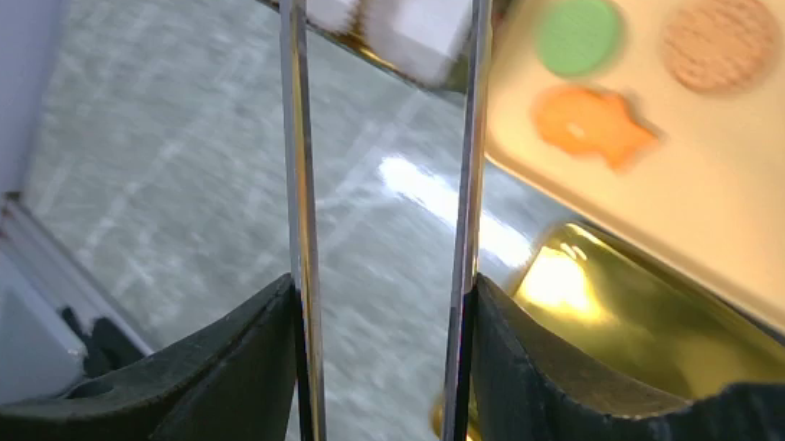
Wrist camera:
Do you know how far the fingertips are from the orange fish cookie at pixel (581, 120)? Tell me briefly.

roughly 0.196 metres

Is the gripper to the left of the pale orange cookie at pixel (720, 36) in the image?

Yes.

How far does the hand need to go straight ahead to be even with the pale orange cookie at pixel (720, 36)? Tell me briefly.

0.160 metres along the approach axis.

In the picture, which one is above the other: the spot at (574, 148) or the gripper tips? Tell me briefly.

In the picture, the spot at (574, 148) is above the gripper tips.

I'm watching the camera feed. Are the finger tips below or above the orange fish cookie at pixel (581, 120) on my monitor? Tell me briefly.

The finger tips appear below the orange fish cookie at pixel (581, 120) in the image.

